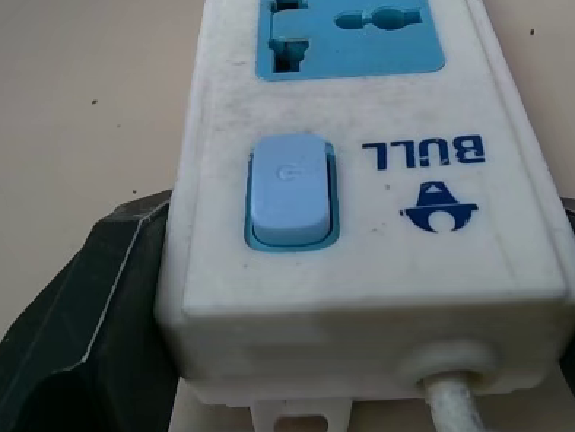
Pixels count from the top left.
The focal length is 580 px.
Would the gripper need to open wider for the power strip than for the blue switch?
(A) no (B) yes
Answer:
B
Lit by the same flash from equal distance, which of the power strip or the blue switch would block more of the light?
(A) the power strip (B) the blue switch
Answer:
A
